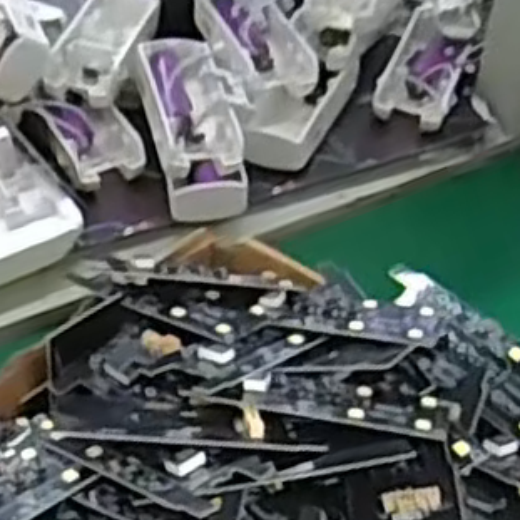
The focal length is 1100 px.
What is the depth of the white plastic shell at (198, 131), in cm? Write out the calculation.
Edge pixels: (170, 39), (219, 222)
Real size ≈ 11.0 cm
Apparent size = √((219 - 170)² + (222 - 39)²) = 189 px
Depth = focal length · real size / apparent size = 1100 · 11.0 / 189 = 64.0 cm
